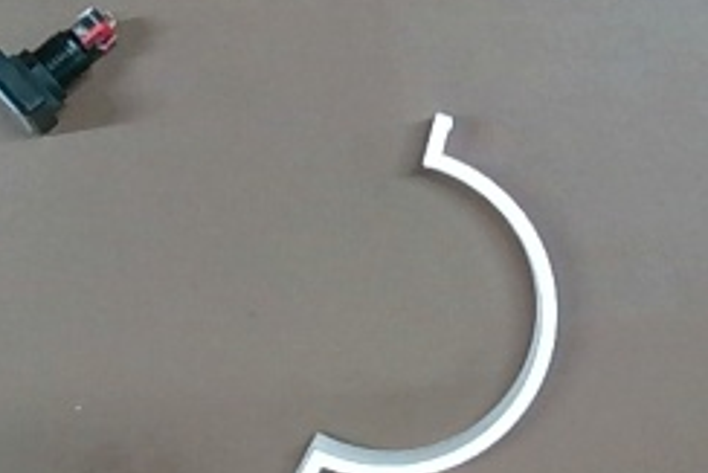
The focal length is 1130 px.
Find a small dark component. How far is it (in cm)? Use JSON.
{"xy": [33, 85], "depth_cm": 50.2}
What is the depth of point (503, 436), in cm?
55.8
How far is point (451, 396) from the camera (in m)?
0.557
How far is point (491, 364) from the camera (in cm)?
55.4
